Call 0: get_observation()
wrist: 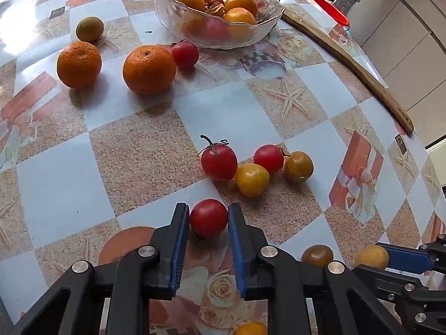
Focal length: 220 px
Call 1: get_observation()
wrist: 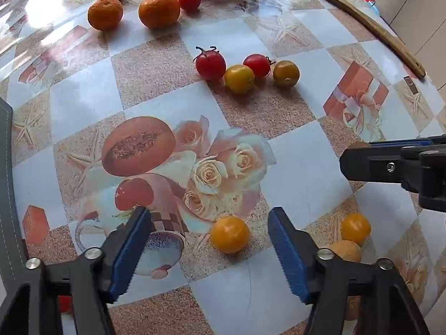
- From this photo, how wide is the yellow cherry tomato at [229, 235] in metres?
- I'd put it at 0.023 m.
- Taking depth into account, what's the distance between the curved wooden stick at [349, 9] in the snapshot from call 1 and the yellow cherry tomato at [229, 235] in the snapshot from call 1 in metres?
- About 0.312 m, straight-line.
